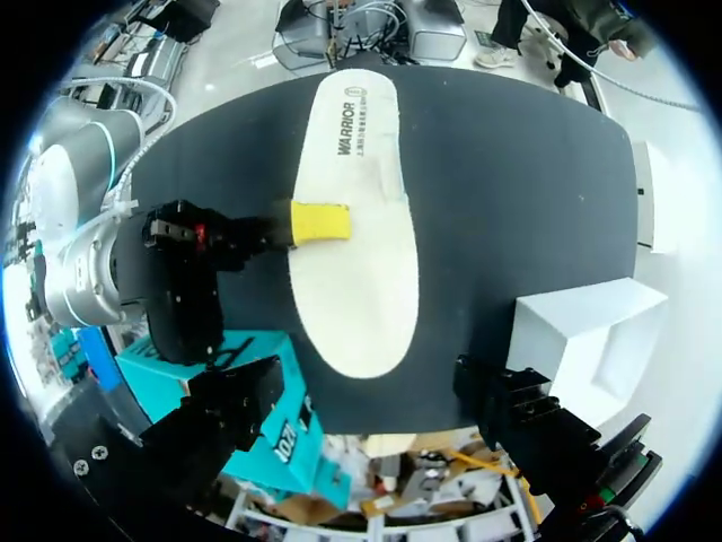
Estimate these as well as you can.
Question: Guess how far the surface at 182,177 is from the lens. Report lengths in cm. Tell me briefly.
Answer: Estimated at 30.4 centimetres.

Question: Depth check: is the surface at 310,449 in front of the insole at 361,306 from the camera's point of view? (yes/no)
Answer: no

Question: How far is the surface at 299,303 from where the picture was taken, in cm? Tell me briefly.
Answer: Approximately 14.7 centimetres.

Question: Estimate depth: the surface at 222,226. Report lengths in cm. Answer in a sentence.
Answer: Its depth is about 12.4 centimetres.

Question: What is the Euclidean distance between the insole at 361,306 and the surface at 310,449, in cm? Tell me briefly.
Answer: About 37.7 centimetres apart.

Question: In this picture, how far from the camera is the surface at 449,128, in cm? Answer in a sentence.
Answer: It's about 27.4 centimetres away.

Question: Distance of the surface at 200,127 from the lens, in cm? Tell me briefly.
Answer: Roughly 27.7 centimetres.

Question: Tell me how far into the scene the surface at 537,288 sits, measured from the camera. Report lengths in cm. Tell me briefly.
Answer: About 33.2 centimetres from the camera.

